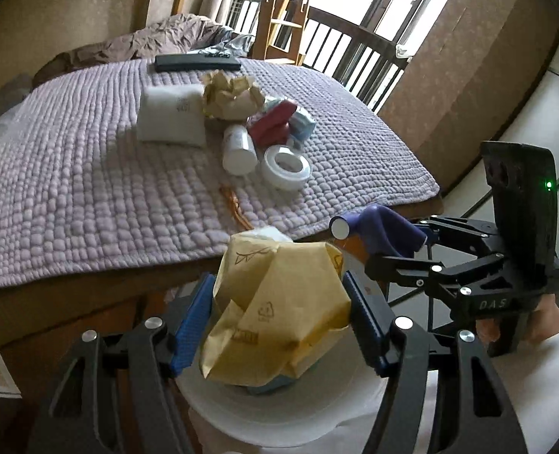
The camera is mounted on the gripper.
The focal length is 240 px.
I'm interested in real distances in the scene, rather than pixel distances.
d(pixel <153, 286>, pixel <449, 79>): 131.7cm.
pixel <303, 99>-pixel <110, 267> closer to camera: Pixel <110, 267>.
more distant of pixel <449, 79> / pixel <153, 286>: Pixel <449, 79>.
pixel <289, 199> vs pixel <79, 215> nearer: Pixel <79, 215>.
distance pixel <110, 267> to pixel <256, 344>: 11.2cm.
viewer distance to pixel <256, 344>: 8.2cm.
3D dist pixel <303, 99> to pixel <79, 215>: 35.9cm.
